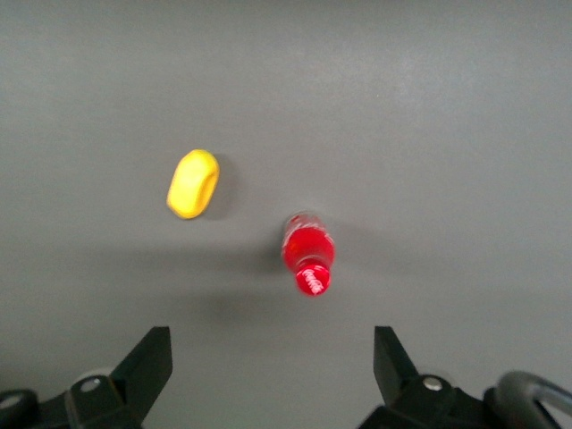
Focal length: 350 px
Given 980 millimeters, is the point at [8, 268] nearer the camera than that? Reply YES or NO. YES
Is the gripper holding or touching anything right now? No, the gripper doesn't appear to be holding or touching anything.
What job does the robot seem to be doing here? Probably getting ready to pick up an object.
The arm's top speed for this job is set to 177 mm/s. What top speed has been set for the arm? The arm's top speed is set to 177 mm/s.
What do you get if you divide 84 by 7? Dividing 84 by 7 gives 12.
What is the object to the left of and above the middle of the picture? It is a smooth, rounded yellow object lying on the grey surface.
